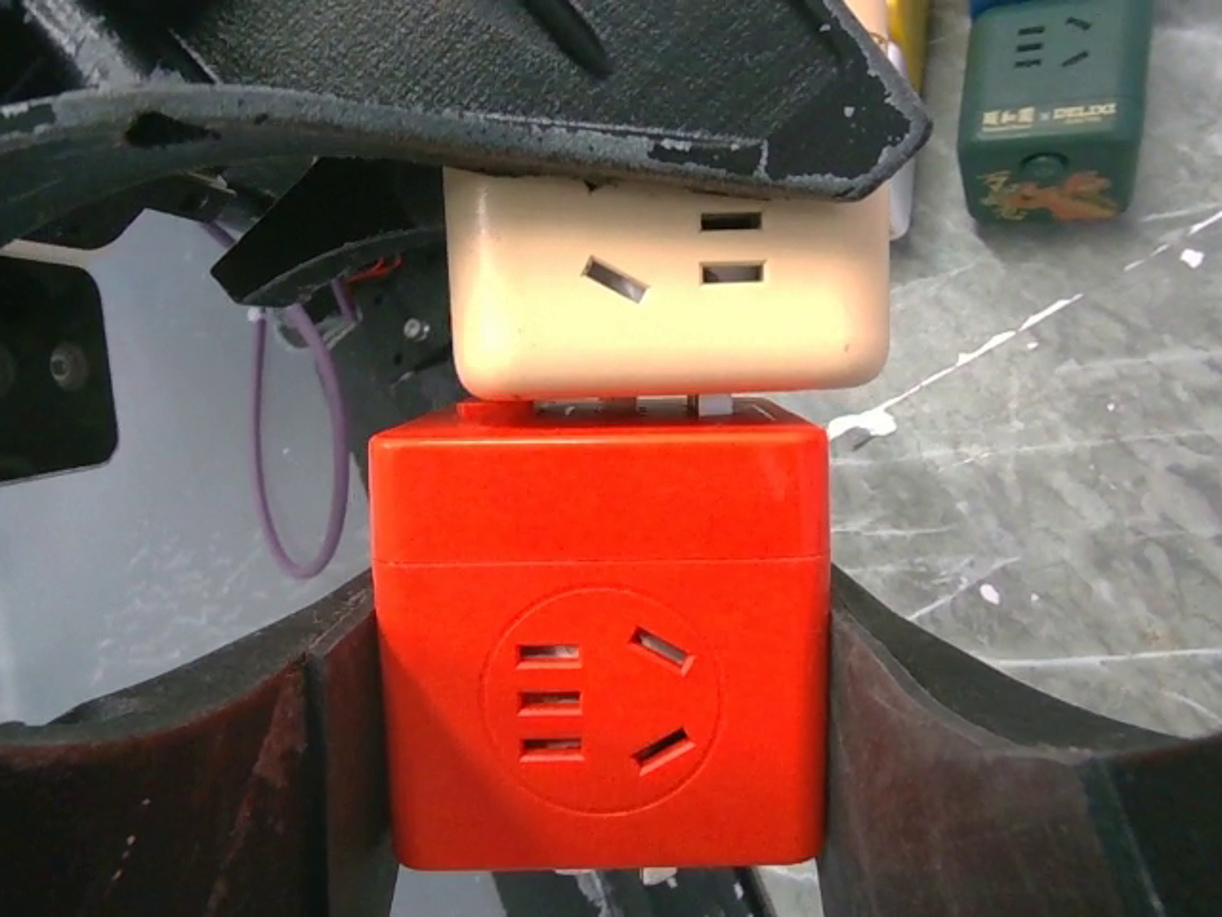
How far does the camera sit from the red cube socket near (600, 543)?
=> From the viewpoint of this photo, the red cube socket near (600, 543) is 10.2 centimetres away.
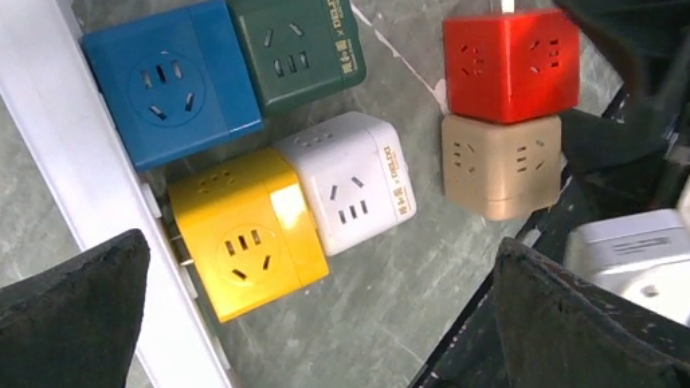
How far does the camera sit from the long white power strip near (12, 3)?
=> From the viewpoint of this photo, the long white power strip near (12, 3) is 19.5 centimetres away.
